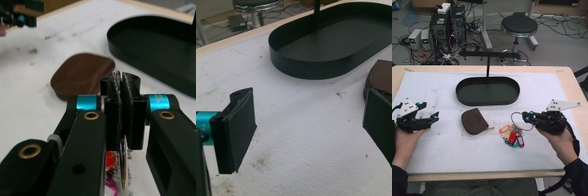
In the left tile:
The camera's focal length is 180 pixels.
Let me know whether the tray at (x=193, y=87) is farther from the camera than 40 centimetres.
Nope
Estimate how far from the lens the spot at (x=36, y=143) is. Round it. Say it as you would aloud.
Six centimetres
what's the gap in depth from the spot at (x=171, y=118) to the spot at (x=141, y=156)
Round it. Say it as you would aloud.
Fourteen centimetres
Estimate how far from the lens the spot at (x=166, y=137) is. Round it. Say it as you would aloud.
Six centimetres
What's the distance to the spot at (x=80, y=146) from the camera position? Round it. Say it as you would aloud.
Six centimetres
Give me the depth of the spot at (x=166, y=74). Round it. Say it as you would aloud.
Twenty-seven centimetres
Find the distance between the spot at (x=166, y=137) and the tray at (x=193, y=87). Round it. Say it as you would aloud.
Twenty-two centimetres
